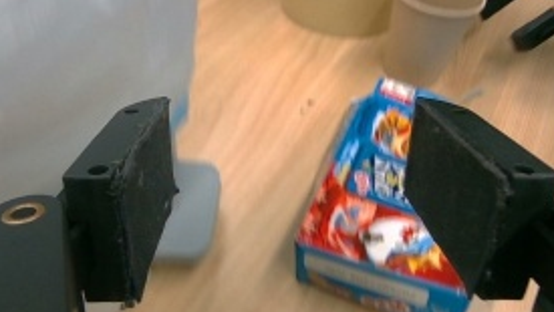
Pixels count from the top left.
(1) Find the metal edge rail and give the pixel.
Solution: This photo doesn't show any metal edge rail.
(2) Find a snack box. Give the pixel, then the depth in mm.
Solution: <383, 224>, 255 mm
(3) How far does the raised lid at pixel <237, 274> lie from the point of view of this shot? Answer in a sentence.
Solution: I don't see the raised lid anywhere in the frame.
